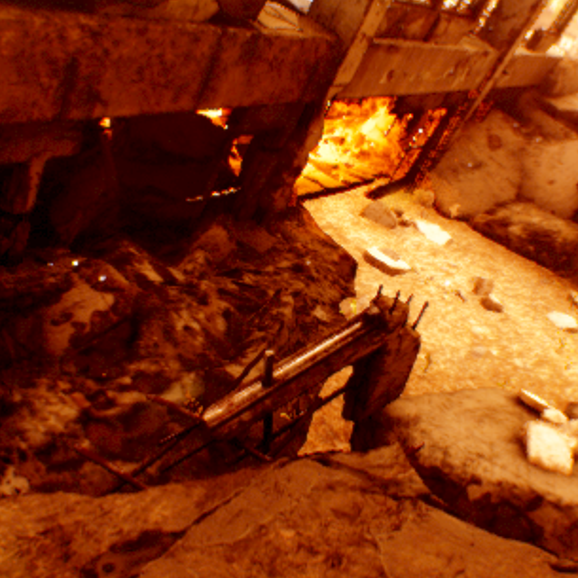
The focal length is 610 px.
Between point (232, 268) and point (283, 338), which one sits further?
point (232, 268)

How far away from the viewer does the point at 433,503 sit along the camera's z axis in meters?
2.85

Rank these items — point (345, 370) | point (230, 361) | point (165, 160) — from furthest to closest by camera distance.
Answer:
point (165, 160)
point (345, 370)
point (230, 361)

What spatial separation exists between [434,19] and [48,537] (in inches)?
271

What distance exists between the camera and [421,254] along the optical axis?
8.98 meters

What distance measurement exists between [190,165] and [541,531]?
5.41 metres

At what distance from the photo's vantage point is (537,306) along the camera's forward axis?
9034 mm

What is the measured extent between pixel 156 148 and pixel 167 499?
211 inches

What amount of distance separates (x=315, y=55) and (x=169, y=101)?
173cm

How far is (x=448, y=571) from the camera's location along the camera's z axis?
2.42 metres

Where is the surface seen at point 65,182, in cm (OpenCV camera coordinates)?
(-187, -89, 513)

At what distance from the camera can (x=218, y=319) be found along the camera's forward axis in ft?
18.1

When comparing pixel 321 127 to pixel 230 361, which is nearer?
pixel 230 361

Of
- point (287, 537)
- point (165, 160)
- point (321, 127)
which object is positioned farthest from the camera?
point (165, 160)

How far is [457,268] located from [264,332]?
183 inches

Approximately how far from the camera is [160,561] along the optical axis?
2560mm

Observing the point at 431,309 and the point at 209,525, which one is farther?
the point at 431,309

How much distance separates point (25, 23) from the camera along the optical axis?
3261mm

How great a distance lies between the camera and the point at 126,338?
494cm

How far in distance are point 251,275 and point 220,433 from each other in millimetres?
3218

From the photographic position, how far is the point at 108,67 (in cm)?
388

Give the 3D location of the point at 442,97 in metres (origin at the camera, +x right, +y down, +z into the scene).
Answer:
(2.38, -2.96, 9.26)

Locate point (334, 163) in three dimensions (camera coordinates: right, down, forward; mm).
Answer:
(839, -2281, 10978)
